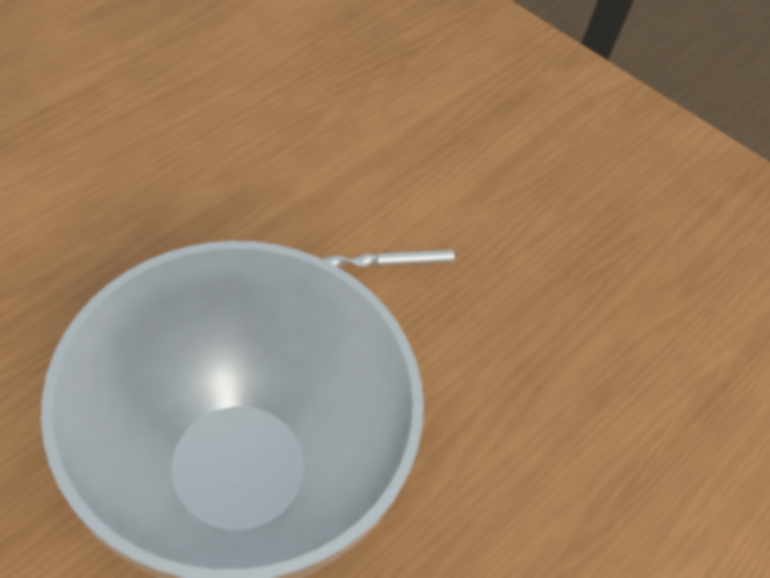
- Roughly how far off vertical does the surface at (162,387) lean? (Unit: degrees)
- Approx. 41°
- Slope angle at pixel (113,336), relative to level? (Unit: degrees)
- Approx. 74°
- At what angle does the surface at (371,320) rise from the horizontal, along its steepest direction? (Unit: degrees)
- Approx. 84°
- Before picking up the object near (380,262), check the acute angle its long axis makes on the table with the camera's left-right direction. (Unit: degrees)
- Approx. 9°
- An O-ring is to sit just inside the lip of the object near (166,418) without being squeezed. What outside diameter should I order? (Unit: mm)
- Approx. 119 mm
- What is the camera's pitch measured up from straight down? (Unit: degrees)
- Approx. 36°
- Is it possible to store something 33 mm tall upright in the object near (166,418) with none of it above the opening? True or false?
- True
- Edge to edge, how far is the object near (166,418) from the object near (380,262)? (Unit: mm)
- Approx. 54 mm
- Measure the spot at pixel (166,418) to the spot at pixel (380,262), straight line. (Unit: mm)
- Approx. 126 mm
